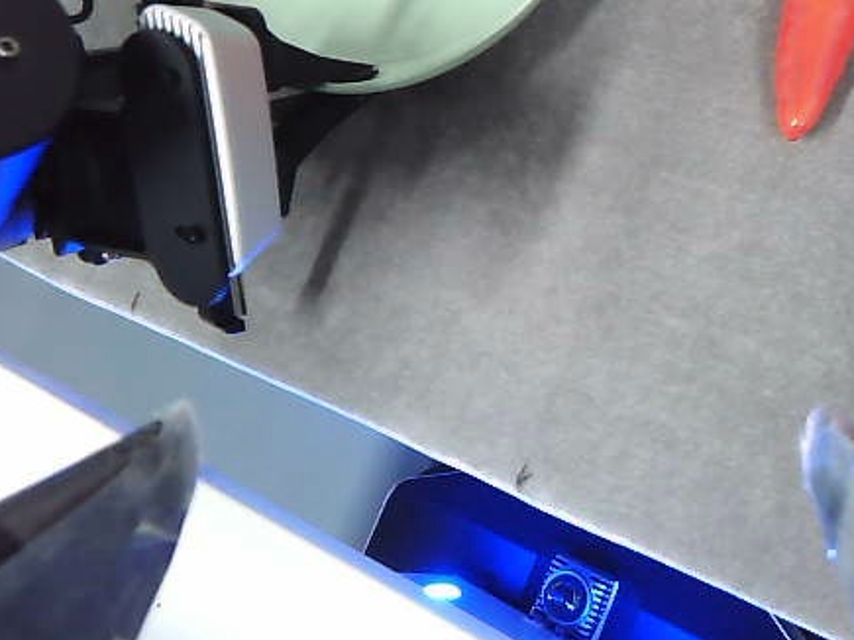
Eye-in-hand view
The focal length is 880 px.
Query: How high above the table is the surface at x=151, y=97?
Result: 0.152 metres.
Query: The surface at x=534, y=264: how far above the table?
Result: 0.000 metres.
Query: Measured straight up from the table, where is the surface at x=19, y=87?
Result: 0.184 metres.
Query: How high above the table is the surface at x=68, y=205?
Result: 0.127 metres.
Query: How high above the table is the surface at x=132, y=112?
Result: 0.148 metres.
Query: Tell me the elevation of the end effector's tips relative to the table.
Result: 0.198 metres.
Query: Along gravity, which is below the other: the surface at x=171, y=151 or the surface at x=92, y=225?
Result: The surface at x=92, y=225.
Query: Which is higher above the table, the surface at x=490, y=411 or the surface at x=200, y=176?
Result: The surface at x=200, y=176.
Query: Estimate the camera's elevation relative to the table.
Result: 0.324 metres.
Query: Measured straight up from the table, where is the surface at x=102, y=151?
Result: 0.136 metres.
